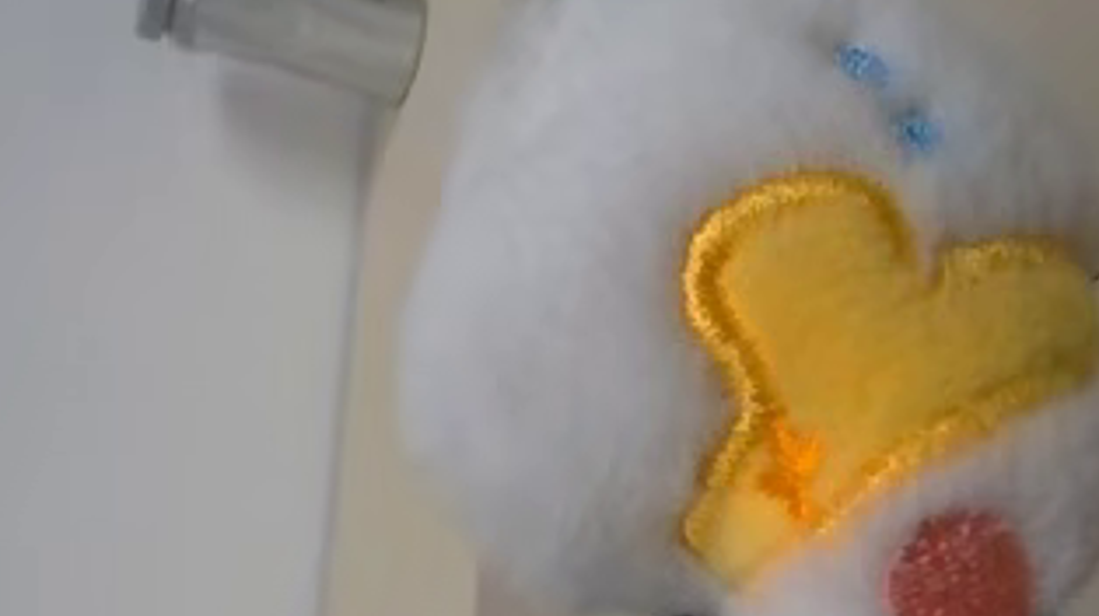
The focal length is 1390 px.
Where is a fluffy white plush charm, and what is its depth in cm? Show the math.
Location: (778, 327)
Edge pixels: (403, 394), (1072, 590)
Apparent span = √((1072 − 403)² + (590 − 394)²) = 697 px
True span ≈ 3.8 cm
Depth = focal length × true span ÷ apparent span = 1390 × 3.8 ÷ 697 = 7.6 cm
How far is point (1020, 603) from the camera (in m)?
0.071
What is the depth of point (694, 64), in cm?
7.4
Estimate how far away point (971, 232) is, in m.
0.075
